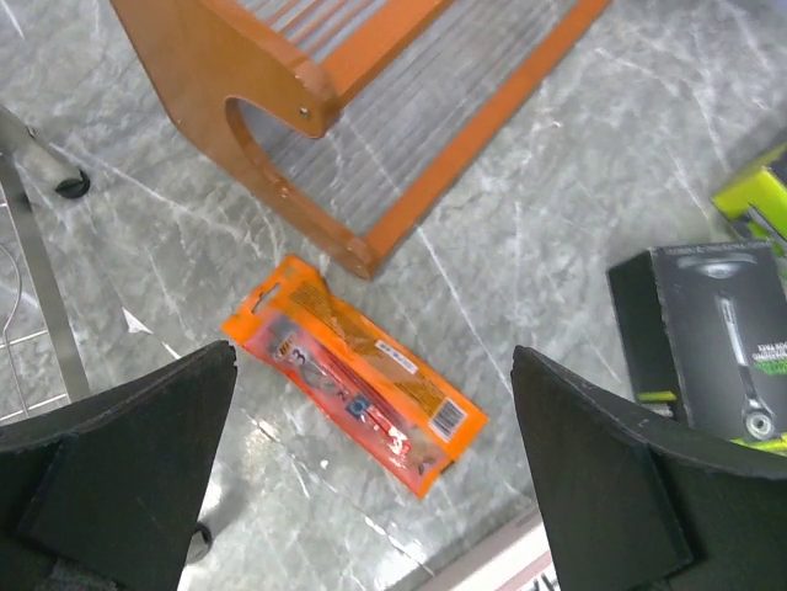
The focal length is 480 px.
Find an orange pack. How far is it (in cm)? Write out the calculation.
Pixel: (389, 400)
Endpoints: (256, 289), (456, 459)
Apparent span = √((456 − 256)² + (459 − 289)²) = 262 px
Real span ≈ 18.2 cm
Distance from the camera = focal length × real span ÷ apparent span = 480 × 18.2 ÷ 262 = 33.3 cm
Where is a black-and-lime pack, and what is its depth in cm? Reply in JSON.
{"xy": [701, 310], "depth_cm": 32.1}
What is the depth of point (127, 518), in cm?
9.0
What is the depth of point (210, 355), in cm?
13.1
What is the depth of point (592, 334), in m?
0.366
